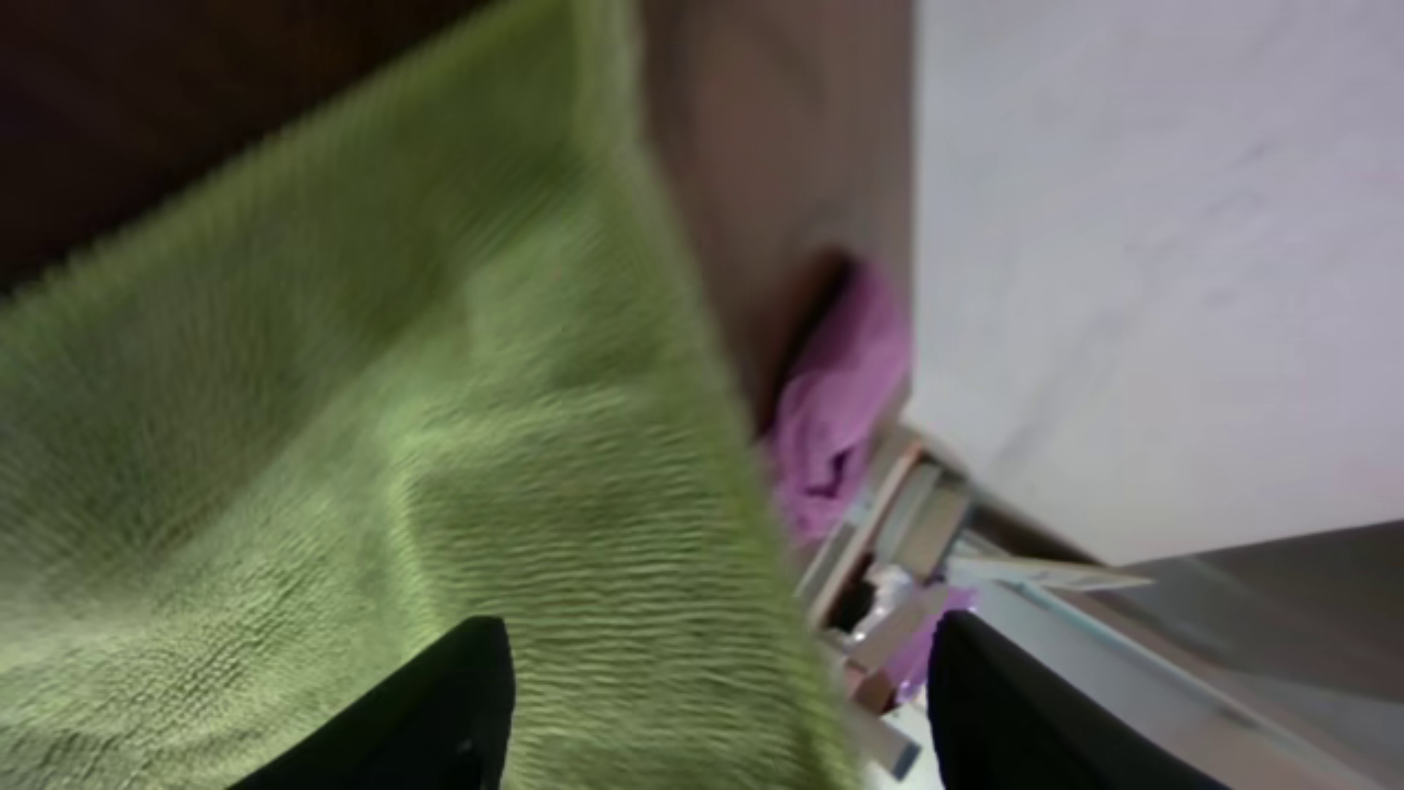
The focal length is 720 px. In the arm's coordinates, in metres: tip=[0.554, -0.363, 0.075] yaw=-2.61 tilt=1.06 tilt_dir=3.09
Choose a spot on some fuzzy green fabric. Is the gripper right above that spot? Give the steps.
Fuzzy green fabric: pixel (374, 415)
Where the gripper would land: (338, 395)
Gap right in the image ~ 0.003 m
Gap up in the image ~ -0.009 m
Image right, in the arm's axes = (cos(yaw), sin(yaw)) = (cos(-2.61), sin(-2.61)) = (-0.862, -0.507)
Image up, in the arm's axes = (-sin(yaw), cos(yaw)) = (0.507, -0.862)
Move = gap right * image right + gap up * image up = 0.003 * (-0.862, -0.507) + (-0.009) * (0.507, -0.862) = (-0.007, 0.006) m
Goal = tip + move = (0.554, -0.363) + (-0.007, 0.006) = (0.547, -0.357) m
Length of the move = sqrt((-0.007)**2 + 0.006**2) = 0.009 m
Lined up (within 0.02 m)? 0.009 < 0.02, so yes
